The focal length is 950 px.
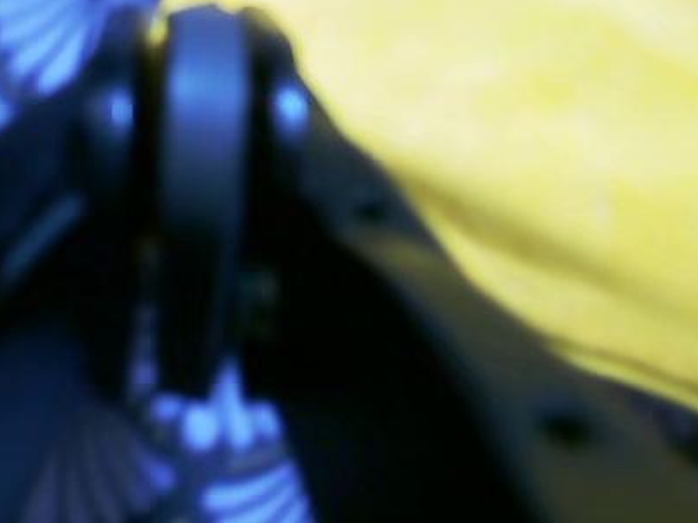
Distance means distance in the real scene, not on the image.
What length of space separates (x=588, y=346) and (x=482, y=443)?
0.277 feet

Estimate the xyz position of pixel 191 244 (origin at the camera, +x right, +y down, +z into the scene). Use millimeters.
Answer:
(-16, -2, 96)

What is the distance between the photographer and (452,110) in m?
0.144

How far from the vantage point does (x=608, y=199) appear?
0.149 meters

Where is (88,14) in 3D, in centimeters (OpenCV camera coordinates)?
(-3.8, -3.6, 13.3)

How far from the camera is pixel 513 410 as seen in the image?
6.9 centimetres

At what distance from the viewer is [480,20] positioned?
0.145 m

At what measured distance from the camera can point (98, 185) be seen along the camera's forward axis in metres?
0.089

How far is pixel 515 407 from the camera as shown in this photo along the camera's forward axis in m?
0.070

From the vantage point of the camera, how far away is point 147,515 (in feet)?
0.445

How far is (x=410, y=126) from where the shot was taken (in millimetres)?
143

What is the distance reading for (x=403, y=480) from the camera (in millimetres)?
79

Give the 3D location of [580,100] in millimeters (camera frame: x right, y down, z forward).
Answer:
(33, -25, 148)
